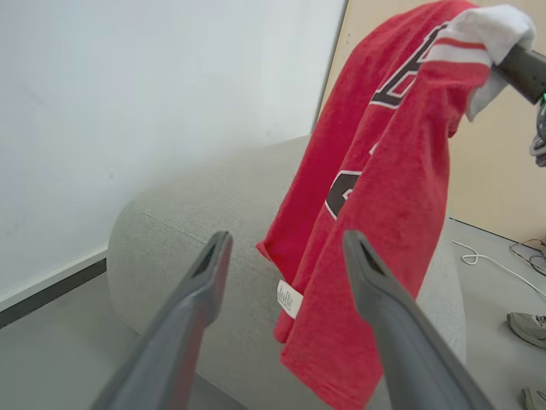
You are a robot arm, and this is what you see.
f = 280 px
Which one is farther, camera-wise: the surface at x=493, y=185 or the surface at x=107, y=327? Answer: surface at x=493, y=185
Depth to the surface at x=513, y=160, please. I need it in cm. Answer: 131.1
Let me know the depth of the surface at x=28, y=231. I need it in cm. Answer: 52.6
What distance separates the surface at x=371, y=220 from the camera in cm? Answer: 18.5
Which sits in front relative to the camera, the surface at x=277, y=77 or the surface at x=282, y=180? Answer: surface at x=282, y=180
